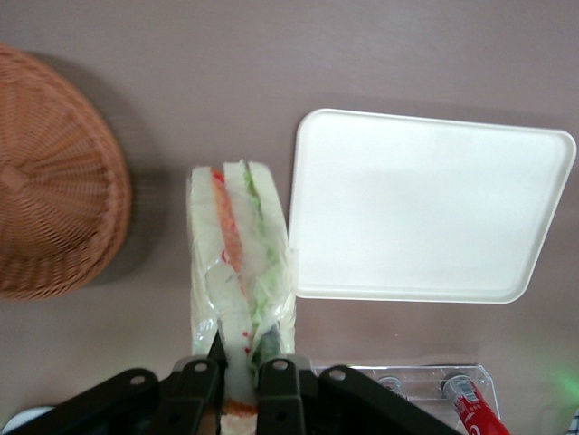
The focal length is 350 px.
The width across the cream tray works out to 27 cm.
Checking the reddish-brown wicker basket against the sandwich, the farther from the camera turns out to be the reddish-brown wicker basket.
